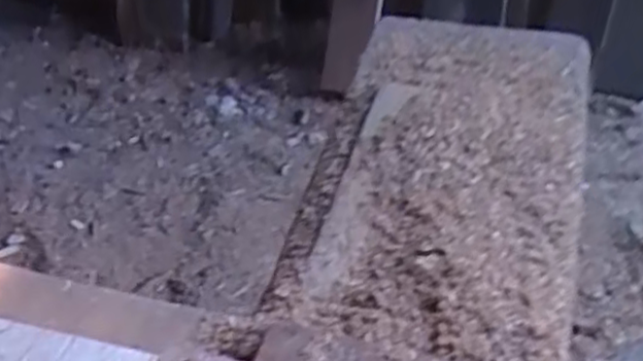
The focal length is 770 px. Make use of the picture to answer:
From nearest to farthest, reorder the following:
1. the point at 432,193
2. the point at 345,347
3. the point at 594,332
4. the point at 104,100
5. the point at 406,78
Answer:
1. the point at 345,347
2. the point at 432,193
3. the point at 406,78
4. the point at 594,332
5. the point at 104,100

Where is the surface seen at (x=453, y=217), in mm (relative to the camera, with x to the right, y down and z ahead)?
(92, 26, 532)

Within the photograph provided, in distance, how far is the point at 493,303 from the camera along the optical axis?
1.535 feet

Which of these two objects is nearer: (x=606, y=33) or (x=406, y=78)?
(x=406, y=78)

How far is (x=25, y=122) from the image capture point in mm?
1891

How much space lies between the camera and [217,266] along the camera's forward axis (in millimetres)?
1445

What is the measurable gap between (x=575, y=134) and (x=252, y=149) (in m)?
1.177

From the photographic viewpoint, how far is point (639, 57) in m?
1.616

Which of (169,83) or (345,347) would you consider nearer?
(345,347)

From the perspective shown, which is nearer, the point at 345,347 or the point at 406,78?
the point at 345,347

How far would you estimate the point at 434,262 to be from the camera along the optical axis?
49.6cm

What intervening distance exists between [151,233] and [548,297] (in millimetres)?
1158

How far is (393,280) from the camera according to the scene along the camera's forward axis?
0.494 m

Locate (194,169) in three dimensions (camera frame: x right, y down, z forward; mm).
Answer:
(-269, -24, 1631)

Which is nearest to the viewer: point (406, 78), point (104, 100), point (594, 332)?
point (406, 78)

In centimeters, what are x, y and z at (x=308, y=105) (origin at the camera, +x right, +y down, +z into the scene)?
(-2.9, -16.8, 172.4)

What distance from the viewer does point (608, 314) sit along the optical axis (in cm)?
126.7

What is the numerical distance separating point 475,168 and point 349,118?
121mm

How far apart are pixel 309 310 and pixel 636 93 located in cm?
135.8

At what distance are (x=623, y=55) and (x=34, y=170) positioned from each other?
1296 millimetres

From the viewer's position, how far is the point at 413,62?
0.699m

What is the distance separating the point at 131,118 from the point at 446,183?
1.380 m

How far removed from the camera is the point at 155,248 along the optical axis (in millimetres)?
1525
